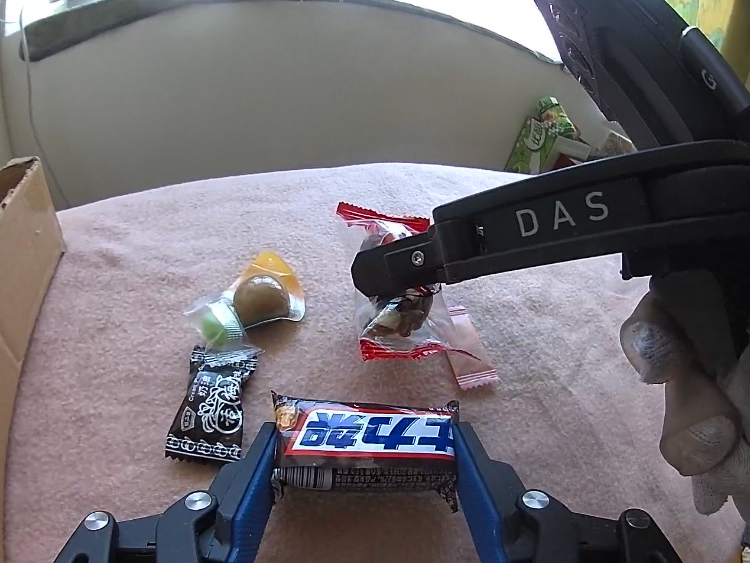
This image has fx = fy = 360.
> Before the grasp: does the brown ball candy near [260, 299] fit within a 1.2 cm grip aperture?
Nope
